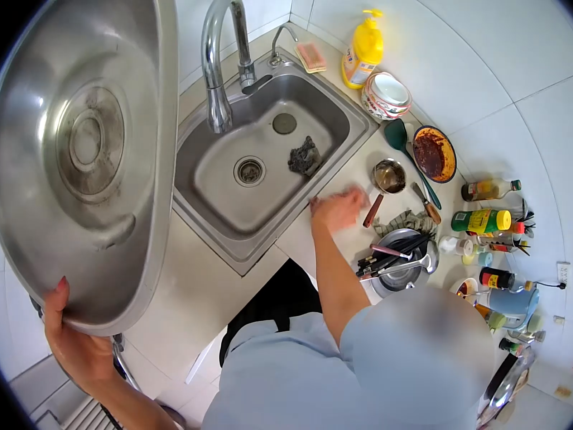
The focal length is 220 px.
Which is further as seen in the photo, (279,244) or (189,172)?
(189,172)

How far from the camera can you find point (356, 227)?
55.0 centimetres

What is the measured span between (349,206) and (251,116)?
48.8 centimetres

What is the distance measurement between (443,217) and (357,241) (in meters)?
0.33

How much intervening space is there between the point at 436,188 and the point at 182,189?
32.37 inches

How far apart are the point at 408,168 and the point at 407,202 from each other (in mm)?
108

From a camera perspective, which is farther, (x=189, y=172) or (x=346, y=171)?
(x=189, y=172)

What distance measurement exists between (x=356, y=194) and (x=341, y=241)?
0.13 metres

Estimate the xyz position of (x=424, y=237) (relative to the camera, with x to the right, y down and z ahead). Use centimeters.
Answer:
(38.6, 6.1, 53.0)

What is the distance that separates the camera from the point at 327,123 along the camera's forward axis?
27.16 inches

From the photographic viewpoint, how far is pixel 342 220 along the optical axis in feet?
1.78

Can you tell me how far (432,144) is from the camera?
57.0cm

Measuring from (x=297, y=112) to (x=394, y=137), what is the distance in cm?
36.4

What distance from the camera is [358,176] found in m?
0.57

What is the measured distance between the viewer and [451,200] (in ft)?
1.94

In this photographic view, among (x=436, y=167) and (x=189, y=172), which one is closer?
(x=436, y=167)

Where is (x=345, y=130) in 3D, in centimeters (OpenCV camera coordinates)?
(18.0, -26.7, 63.8)

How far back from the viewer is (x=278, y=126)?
748mm

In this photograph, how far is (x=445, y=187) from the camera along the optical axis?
1.940ft

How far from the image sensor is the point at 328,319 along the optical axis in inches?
12.31

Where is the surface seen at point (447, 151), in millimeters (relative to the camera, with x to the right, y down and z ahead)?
(522, -213, 556)
